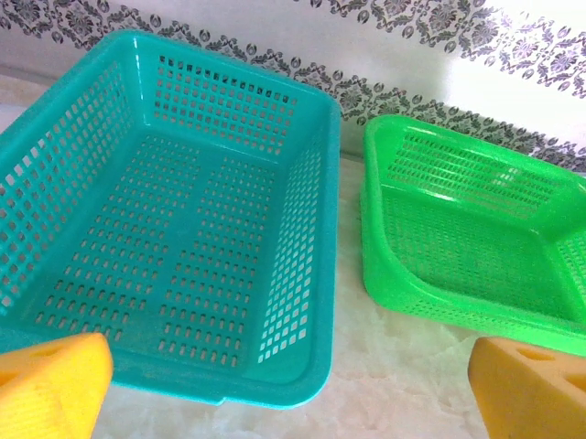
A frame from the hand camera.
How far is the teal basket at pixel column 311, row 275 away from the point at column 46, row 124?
Best guess: 0.246 m.
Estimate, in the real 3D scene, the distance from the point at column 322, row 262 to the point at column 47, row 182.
approx 0.239 m
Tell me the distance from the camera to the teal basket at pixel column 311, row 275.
The camera is 0.278 m from the teal basket at pixel column 311, row 275.
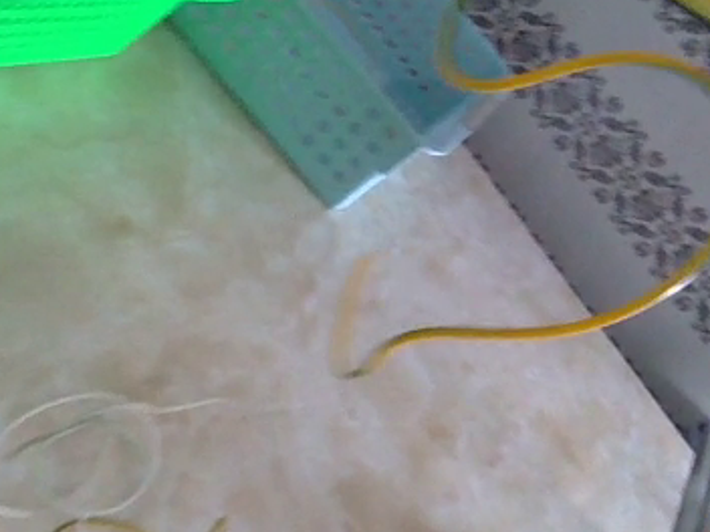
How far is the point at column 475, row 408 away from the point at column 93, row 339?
Best guess: 0.254 m.
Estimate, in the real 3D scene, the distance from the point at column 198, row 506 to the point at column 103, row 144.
approx 0.189 m
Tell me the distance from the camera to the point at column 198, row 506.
The camera is 0.332 m from the point at column 198, row 506.
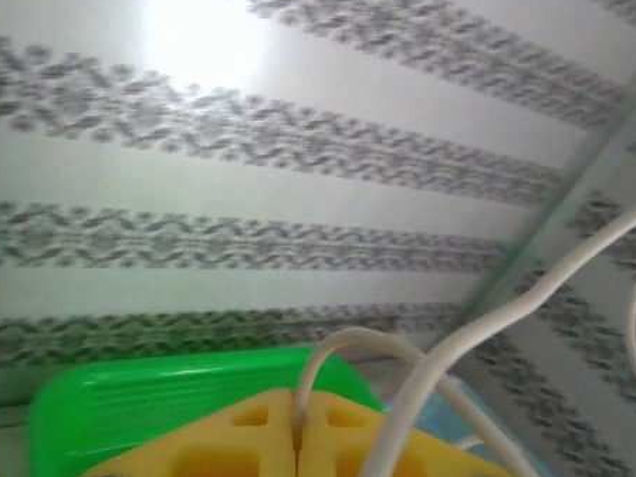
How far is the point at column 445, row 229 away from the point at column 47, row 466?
Best guess: 0.552 m.
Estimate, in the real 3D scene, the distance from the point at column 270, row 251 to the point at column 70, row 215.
approx 0.229 m
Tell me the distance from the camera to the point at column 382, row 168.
The camera is 0.631 m from the point at column 382, row 168.
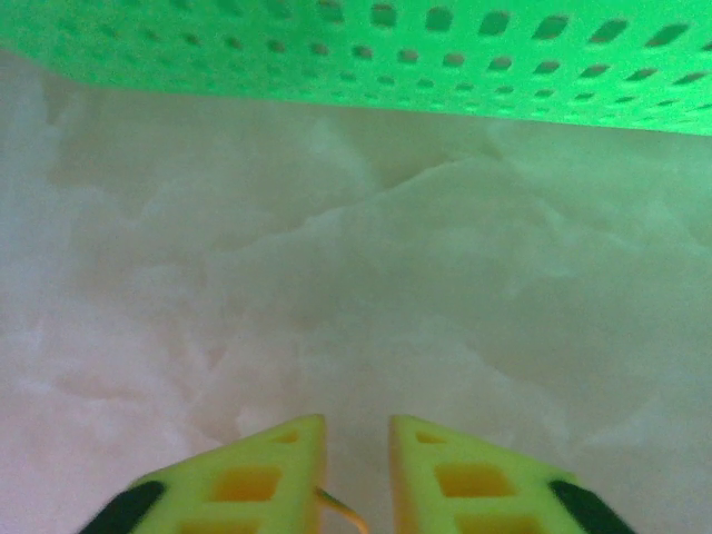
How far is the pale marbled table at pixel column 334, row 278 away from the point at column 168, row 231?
Best guess: 0.046 m.
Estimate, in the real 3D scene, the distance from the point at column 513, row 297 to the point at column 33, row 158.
approx 0.134 m
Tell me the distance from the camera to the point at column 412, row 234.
The camera is 0.112 m from the point at column 412, row 234.
